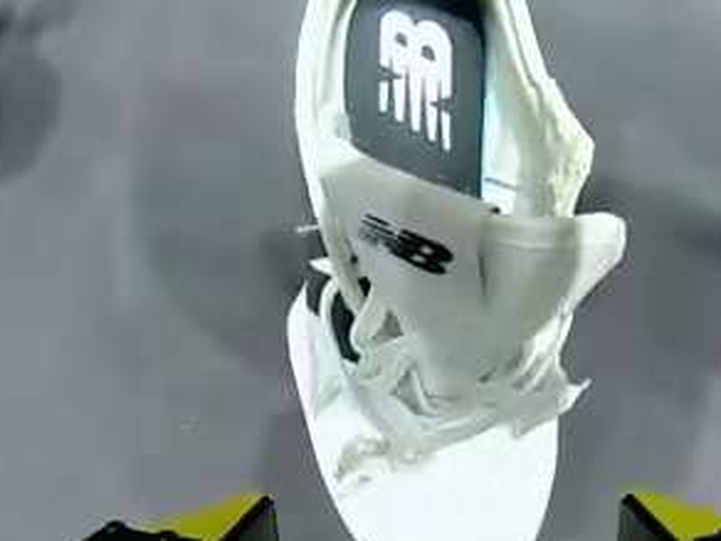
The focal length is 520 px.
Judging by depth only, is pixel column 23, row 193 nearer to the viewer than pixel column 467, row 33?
No
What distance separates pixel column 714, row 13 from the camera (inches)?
9.2 inches
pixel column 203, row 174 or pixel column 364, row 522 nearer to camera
Pixel column 364, row 522
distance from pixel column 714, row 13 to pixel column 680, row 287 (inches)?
6.8 inches
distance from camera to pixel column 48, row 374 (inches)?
9.9 inches
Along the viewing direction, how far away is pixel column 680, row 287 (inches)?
9.1 inches
